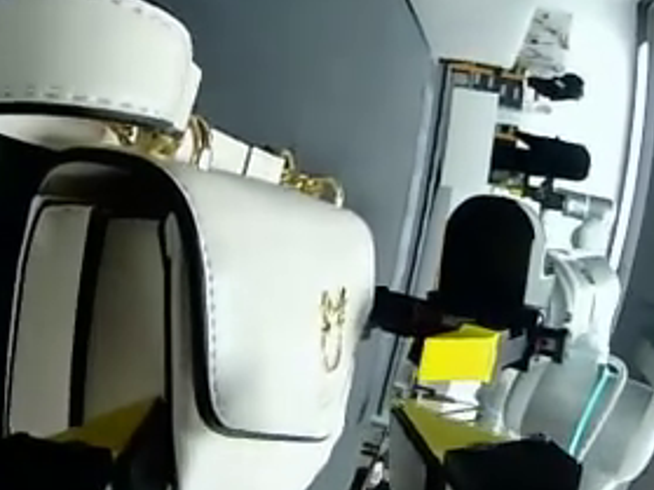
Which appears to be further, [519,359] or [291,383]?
[519,359]

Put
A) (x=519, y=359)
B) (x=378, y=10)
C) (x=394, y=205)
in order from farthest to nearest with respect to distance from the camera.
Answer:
(x=394, y=205)
(x=378, y=10)
(x=519, y=359)

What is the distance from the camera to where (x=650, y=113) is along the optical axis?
4329mm

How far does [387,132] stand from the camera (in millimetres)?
553

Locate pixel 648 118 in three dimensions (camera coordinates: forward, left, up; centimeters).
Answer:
(436.4, -345.6, 130.3)

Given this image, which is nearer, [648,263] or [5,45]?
[5,45]

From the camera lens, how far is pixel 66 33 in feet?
0.204

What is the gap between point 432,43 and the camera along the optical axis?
0.688m

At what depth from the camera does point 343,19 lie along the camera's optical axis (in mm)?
329

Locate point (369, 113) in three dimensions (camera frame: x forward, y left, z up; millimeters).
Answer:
(451, -41, 122)

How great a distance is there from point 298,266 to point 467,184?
157.1cm

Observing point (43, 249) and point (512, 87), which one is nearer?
point (43, 249)

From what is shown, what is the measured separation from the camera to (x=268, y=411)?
5.15 inches

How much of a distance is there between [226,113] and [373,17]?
0.878ft

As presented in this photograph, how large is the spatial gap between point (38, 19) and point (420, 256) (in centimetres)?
141.8

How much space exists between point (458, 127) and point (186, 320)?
5.392 feet

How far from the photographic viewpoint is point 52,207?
10.2 centimetres

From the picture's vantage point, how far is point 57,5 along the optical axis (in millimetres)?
61

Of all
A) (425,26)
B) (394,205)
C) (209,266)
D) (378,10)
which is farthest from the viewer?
(394,205)

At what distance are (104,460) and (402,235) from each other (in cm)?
79.7

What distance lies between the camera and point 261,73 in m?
0.225

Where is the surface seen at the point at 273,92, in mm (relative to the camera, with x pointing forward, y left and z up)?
(243, 26, 77)

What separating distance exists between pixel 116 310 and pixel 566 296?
0.368m
